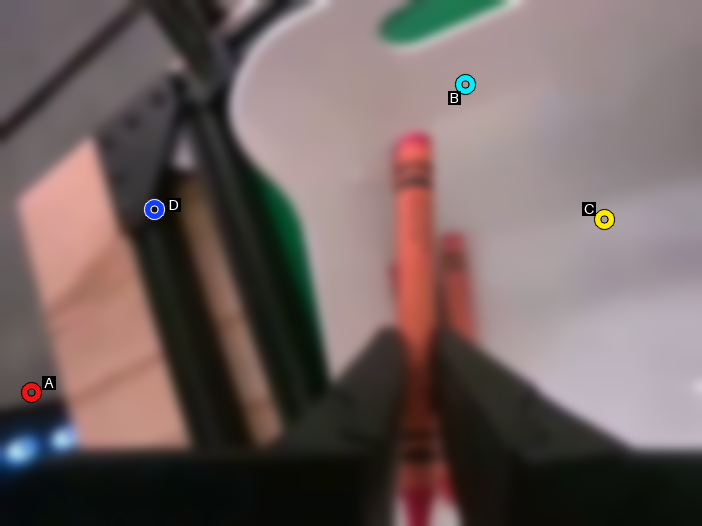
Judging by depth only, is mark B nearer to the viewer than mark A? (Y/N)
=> Y
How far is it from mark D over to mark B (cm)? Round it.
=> 16 cm
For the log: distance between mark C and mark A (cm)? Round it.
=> 201 cm
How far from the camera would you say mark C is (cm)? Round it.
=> 16 cm
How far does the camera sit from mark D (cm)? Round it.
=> 24 cm
